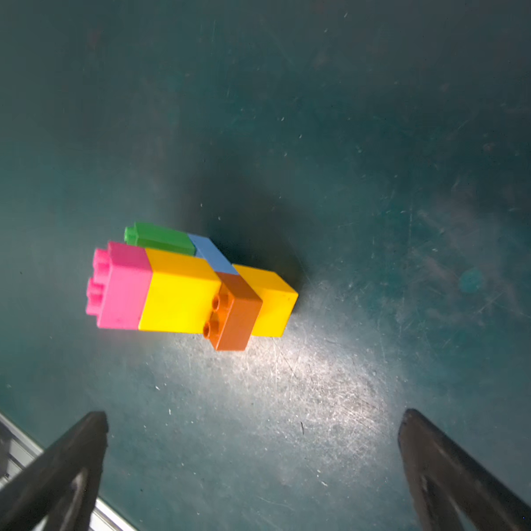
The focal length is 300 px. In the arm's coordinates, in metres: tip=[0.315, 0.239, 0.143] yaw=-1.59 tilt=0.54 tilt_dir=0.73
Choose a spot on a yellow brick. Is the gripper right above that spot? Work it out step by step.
Yellow brick: at (186, 282)
Going straight down, the gripper lands at: (313, 323)
Gap right in the picture ≈ -0.053 m
Gap up in the picture ≈ 0.035 m
Picture right, in the arm's axes = (cos(yaw), sin(yaw)) = (cos(-1.59), sin(-1.59)) = (-0.019, -1.000)
Picture up, in the arm's axes = (-sin(yaw), cos(yaw)) = (1.000, -0.019)
Move = gap right * picture right + gap up * picture up = -0.053 * (-0.019, -1.000) + 0.035 * (1.000, -0.019) = (0.036, 0.052) m
Target = tip + move = (0.315, 0.239) + (0.036, 0.052) = (0.351, 0.291) m
Length of the move = sqrt(0.036^2 + 0.052^2) = 0.063 m
Lined up (within 0.02 m)? 0.063 >= 0.02, so no
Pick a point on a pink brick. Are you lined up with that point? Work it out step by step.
Pink brick: at (119, 284)
Going straight down, the gripper lands at: (313, 323)
Gap right in the picture ≈ -0.076 m
Gap up in the picture ≈ 0.037 m
Picture right, in the arm's axes = (cos(yaw), sin(yaw)) = (cos(-1.59), sin(-1.59)) = (-0.019, -1.000)
Picture up, in the arm's axes = (-sin(yaw), cos(yaw)) = (1.000, -0.019)
Move = gap right * picture right + gap up * picture up = -0.076 * (-0.019, -1.000) + 0.037 * (1.000, -0.019) = (0.038, 0.075) m
Target = tip + move = (0.315, 0.239) + (0.038, 0.075) = (0.353, 0.314) m
Length of the move = sqrt(0.038^2 + 0.075^2) = 0.084 m
Lined up (within 0.02 m)? 0.084 >= 0.02, so no
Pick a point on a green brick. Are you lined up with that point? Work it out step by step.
Green brick: at (145, 235)
Going straight down, the gripper lands at: (313, 323)
Gap right in the picture ≈ -0.093 m
Gap up in the picture ≈ 0.059 m
Picture right, in the arm's axes = (cos(yaw), sin(yaw)) = (cos(-1.59), sin(-1.59)) = (-0.019, -1.000)
Picture up, in the arm's axes = (-sin(yaw), cos(yaw)) = (1.000, -0.019)
Move = gap right * picture right + gap up * picture up = -0.093 * (-0.019, -1.000) + 0.059 * (1.000, -0.019) = (0.061, 0.092) m
Target = tip + move = (0.315, 0.239) + (0.061, 0.092) = (0.376, 0.331) m
Length of the move = sqrt(0.061^2 + 0.092^2) = 0.110 m
Lined up (within 0.02 m)? 0.110 >= 0.02, so no
